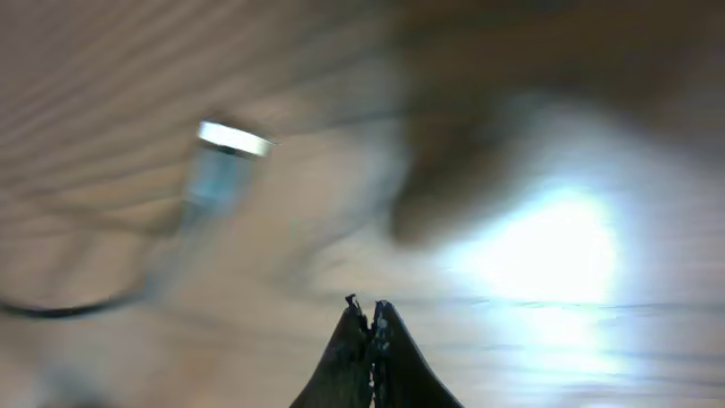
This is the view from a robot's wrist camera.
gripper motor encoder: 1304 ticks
What's the range from the camera to the blurred plug at pixel (230, 144), in inches? Return JSON. -> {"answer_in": 4.4}
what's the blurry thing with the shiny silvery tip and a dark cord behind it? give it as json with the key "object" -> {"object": "cable plug"}
I'm trying to figure out if the surface at (331, 124) or the surface at (475, 356) is closer to the camera. Which? Return JSON. -> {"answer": "surface at (331, 124)"}
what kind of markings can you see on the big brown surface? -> it has darker streaky lines running across it, some of them curved.
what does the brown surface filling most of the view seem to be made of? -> it looks like it's made of wood.
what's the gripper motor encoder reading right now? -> the gripper motor encoder reads 1304 ticks.
